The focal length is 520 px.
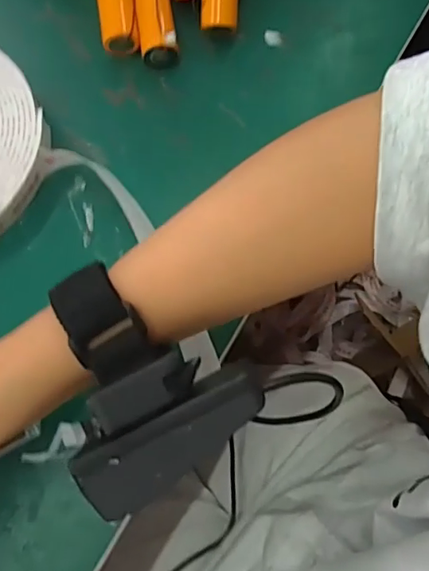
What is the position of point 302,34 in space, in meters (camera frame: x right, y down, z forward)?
(0.055, -0.158, 0.319)

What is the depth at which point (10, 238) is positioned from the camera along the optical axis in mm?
288

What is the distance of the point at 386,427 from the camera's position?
0.44 m

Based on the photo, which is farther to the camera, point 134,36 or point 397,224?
point 134,36

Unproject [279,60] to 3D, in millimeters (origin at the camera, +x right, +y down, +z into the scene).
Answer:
(40, -139, 313)

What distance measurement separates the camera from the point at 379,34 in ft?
1.04

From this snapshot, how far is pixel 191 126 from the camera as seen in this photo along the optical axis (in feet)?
1.00

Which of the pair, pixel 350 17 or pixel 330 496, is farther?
pixel 330 496

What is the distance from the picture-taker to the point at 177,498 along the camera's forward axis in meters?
0.43

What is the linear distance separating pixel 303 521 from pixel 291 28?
32.4cm

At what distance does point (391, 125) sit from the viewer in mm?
174

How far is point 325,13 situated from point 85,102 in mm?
163

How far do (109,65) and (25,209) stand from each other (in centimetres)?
10.3

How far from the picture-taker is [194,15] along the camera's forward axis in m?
0.31

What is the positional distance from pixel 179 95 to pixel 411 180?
0.18 metres

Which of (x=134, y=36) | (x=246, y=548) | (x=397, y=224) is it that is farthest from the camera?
(x=246, y=548)

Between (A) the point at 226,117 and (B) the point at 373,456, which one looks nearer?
(A) the point at 226,117

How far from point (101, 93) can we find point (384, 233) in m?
0.20

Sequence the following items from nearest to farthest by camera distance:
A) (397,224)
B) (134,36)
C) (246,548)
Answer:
1. (397,224)
2. (134,36)
3. (246,548)

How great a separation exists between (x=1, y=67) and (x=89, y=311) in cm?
18.8

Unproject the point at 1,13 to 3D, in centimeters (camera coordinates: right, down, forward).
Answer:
(-13.6, -17.3, 32.1)

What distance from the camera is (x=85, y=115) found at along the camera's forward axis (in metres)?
0.30

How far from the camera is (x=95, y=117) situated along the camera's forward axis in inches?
11.88
